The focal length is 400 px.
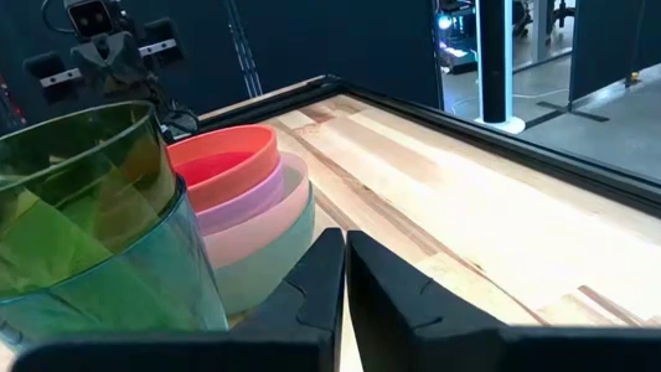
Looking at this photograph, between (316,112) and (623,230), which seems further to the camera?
(316,112)

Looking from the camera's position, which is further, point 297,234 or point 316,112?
point 316,112

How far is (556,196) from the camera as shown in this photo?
369 millimetres

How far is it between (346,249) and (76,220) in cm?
8.8

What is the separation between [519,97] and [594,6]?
2.350 ft

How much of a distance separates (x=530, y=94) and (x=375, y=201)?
2.852 m

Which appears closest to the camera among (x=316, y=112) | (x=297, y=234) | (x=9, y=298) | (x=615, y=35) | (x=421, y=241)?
(x=9, y=298)

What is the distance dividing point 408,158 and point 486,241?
0.180m

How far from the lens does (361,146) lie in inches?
21.82

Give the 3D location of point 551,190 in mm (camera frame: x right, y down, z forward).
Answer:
(202, 4, 380)

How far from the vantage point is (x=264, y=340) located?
34 mm

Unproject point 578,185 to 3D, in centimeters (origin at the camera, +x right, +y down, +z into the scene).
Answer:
(22.5, -0.1, 37.8)

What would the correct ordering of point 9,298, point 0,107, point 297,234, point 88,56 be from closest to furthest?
point 9,298
point 297,234
point 88,56
point 0,107

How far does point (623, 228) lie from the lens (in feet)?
1.046

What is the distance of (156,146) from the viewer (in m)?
0.148

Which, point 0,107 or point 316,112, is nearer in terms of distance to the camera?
point 316,112

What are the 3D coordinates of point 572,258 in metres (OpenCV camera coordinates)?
(0.175, 0.053, 0.302)

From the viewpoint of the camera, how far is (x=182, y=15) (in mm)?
1456

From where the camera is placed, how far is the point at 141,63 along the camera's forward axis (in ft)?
1.632

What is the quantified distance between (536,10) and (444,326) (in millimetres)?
3895

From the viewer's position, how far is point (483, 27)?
217.6 cm

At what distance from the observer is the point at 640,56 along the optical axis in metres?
2.479

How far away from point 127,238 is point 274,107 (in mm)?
666
